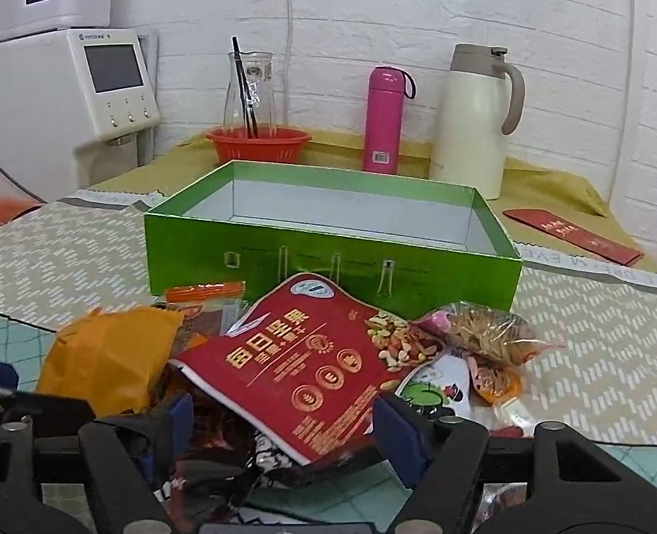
As seen in the photo, which lies farther from the camera: the spot at 367,389 or the spot at 148,197?
spot at 148,197
Given the spot at 605,168 and the spot at 207,471, return the one closer to the camera.
spot at 207,471
Next: depth of the spot at 186,20 minus depth of the spot at 524,20. (Unit: centimeters)
11.7
Looking at this photo, what's the depth of the spot at 225,307 in centimeters?
28.4
What distance is there between the spot at 605,168 and the spot at 186,20 in centimeters?
88.1
How far do you reckon the spot at 148,197 is from the spot at 524,20 in centimeters?
71.0
